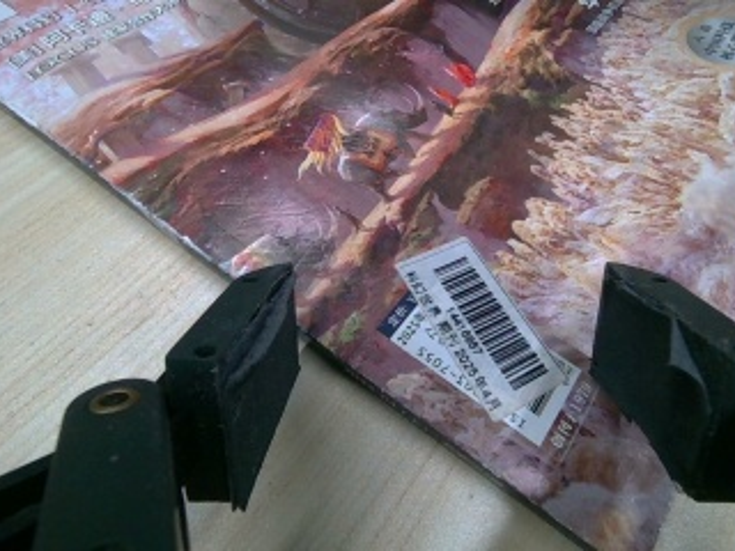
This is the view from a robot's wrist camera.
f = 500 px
1. How long would the barcode label at pixel <501, 359> be if I held it up to a ruler? Use inches. Digits only.
1.6
2. Is it the magazine or the barcode label at pixel <501, 359> that's farther from the camera?
magazine
